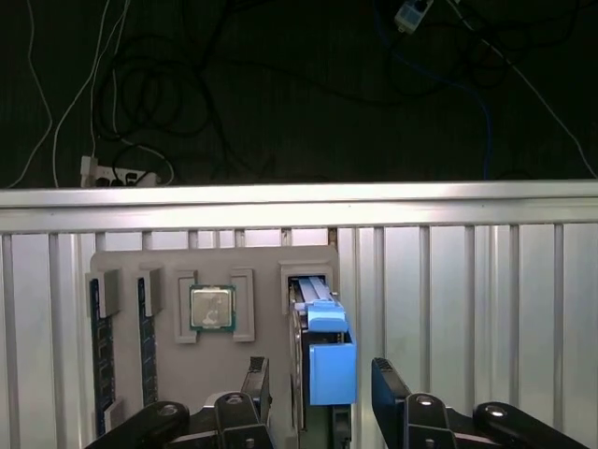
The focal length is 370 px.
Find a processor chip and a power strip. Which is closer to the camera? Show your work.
Processor chip: at (212, 301), depth ≈ 29.7 cm
Power strip: at (96, 175), depth ≈ 111.6 cm
Depths: 29.7 < 111.6
Answer: processor chip
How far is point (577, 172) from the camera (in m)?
1.174
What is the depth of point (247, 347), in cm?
31.0
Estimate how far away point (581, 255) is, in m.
0.322
